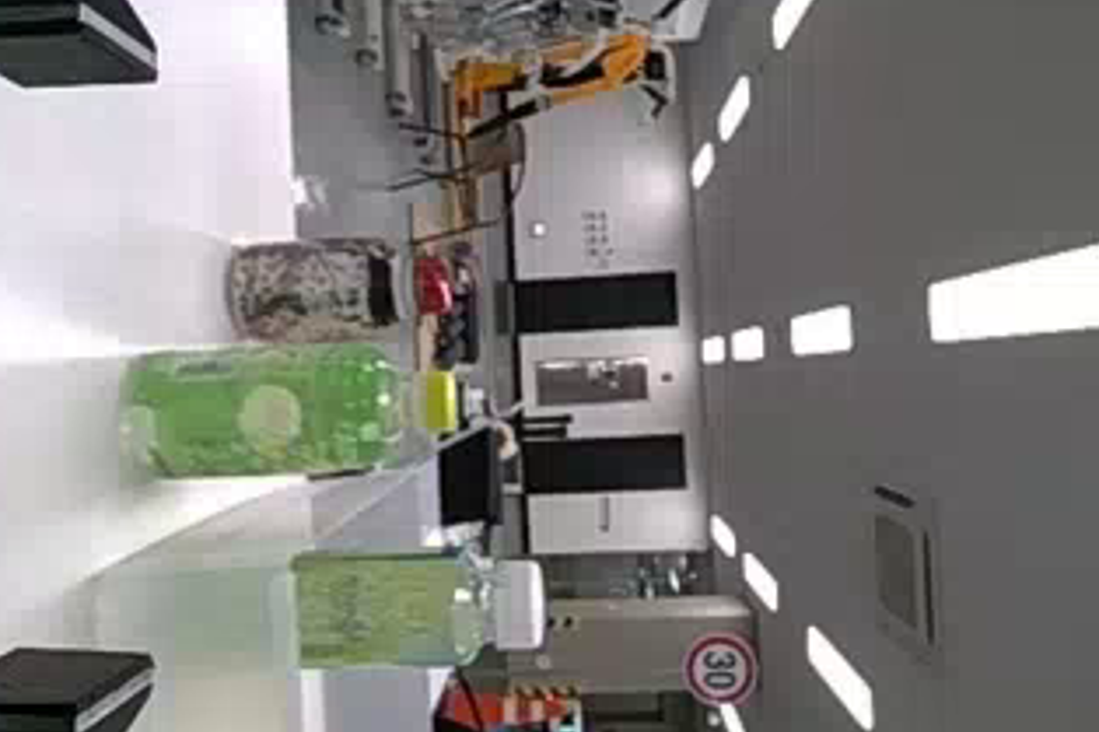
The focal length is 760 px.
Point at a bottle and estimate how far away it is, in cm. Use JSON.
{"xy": [253, 411], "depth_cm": 34.5}
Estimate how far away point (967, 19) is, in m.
3.280
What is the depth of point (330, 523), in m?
0.378
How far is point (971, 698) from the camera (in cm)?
340.4
